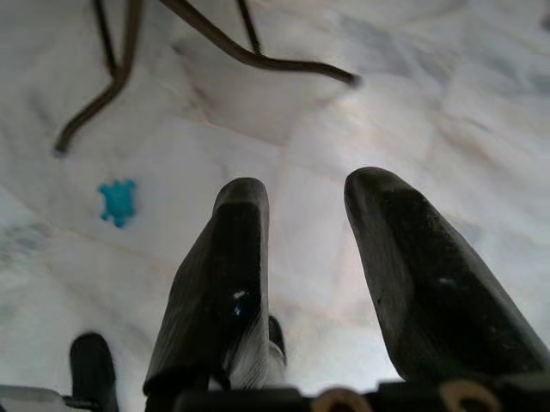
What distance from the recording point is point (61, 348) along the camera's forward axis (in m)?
0.624

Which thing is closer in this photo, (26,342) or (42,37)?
(26,342)

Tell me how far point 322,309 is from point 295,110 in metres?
0.408

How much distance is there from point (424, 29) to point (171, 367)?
0.930 meters

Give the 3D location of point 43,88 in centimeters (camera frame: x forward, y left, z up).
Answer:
(81.4, 54.4, 27.4)

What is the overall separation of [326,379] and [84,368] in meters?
0.426

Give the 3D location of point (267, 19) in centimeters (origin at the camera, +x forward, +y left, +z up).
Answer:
(81.4, 1.4, 43.9)

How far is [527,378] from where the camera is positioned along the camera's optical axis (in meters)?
0.086

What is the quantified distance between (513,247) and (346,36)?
22.70 inches

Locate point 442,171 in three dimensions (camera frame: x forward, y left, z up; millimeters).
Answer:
(702, -345, 67)

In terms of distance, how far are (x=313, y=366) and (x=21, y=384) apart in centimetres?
51.7

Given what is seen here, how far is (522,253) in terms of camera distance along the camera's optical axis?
66.0cm

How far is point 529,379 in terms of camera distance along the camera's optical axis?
0.280 ft

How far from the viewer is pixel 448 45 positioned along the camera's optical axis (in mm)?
802

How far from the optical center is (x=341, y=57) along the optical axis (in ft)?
2.585

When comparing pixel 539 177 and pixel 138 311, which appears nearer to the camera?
pixel 138 311

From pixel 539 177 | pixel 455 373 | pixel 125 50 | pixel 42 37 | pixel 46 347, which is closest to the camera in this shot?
pixel 455 373

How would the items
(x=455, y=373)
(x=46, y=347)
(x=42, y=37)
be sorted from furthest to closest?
(x=42, y=37), (x=46, y=347), (x=455, y=373)

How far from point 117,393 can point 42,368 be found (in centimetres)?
14.4

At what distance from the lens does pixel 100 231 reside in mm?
664

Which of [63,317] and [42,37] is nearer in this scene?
[63,317]

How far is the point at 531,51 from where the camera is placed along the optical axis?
0.800m

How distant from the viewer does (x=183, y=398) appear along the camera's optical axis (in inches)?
3.24
